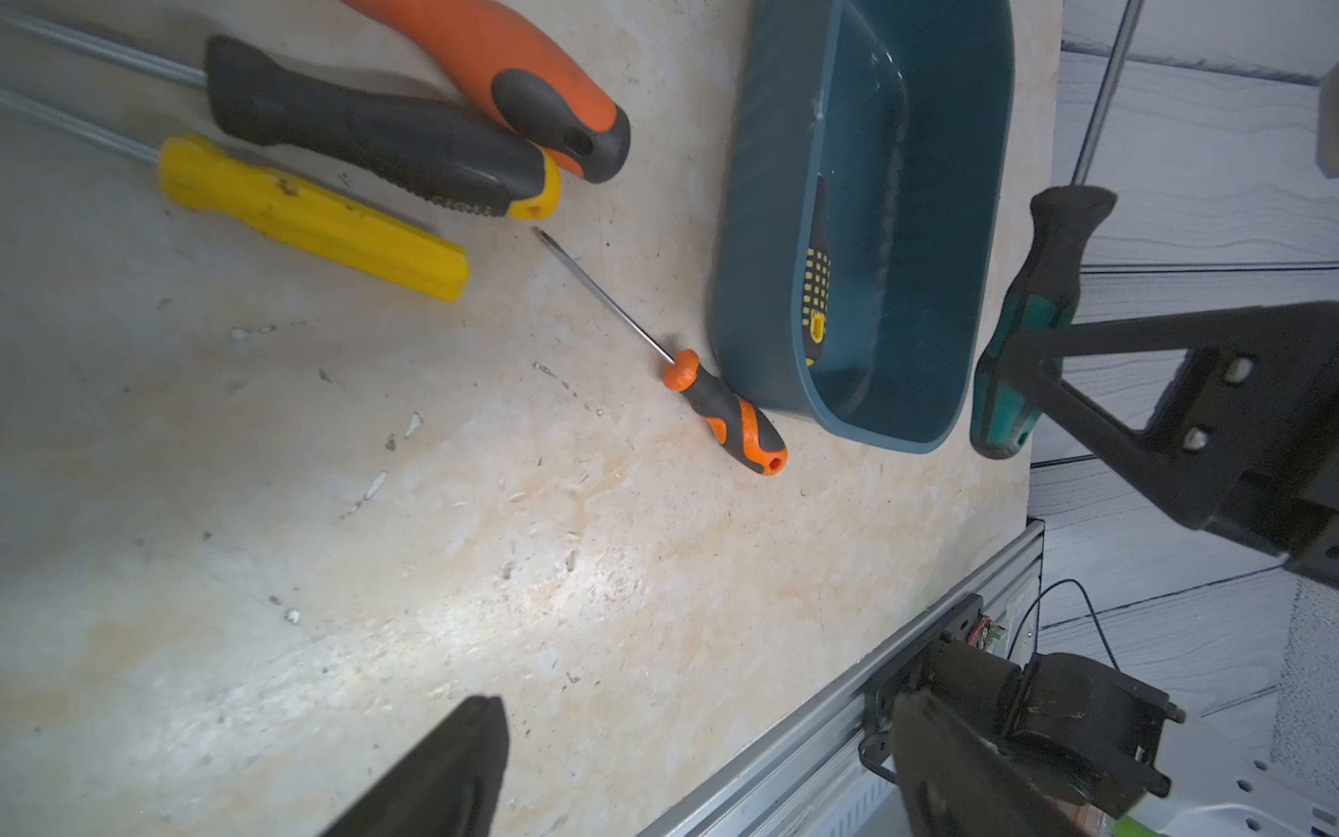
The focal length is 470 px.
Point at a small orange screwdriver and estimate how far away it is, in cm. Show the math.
Position in the image: (746, 434)
Opposite edges: (550, 236), (782, 469)
Span in pixels = √((782 − 550)² + (469 − 236)²) = 329 px
True span ≈ 14.8 cm
Depth = focal length × true span ÷ span in pixels = 470 × 14.8 ÷ 329 = 21.1 cm
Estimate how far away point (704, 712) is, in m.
0.259
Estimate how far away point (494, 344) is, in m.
0.170
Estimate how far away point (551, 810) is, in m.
0.205
